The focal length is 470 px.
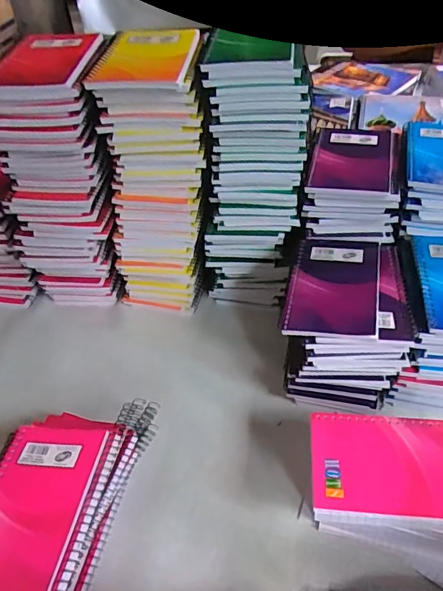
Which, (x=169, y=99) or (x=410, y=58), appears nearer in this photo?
(x=169, y=99)

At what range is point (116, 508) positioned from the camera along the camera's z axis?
1.343 ft

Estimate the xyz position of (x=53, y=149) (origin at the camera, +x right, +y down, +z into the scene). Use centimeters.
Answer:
(-16.0, -13.9, 44.4)

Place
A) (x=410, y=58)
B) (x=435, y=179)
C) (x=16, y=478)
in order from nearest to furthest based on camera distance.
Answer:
(x=16, y=478)
(x=435, y=179)
(x=410, y=58)

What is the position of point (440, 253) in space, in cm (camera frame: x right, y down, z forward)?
(21.5, -4.1, 45.9)

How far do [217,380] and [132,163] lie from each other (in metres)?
0.242

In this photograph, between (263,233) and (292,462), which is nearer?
(292,462)

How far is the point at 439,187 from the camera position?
451 millimetres

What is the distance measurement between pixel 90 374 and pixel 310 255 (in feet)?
0.891

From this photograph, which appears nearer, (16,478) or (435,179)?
(16,478)

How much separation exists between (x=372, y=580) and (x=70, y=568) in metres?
0.226

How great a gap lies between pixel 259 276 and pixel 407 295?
17.7cm

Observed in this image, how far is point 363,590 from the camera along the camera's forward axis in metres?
0.356

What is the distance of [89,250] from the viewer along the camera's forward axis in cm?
51.5

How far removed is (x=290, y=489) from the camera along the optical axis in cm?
41.1

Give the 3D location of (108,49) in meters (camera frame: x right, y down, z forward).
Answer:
(-0.108, -0.235, 0.446)

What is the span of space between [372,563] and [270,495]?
0.094 meters

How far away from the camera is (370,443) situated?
36.7 cm

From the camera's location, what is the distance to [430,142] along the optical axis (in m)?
0.505

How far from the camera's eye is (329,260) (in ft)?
1.526

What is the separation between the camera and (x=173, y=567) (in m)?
0.372

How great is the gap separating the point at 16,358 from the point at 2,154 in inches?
9.10

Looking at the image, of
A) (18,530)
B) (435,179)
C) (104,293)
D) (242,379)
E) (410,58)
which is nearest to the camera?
(18,530)
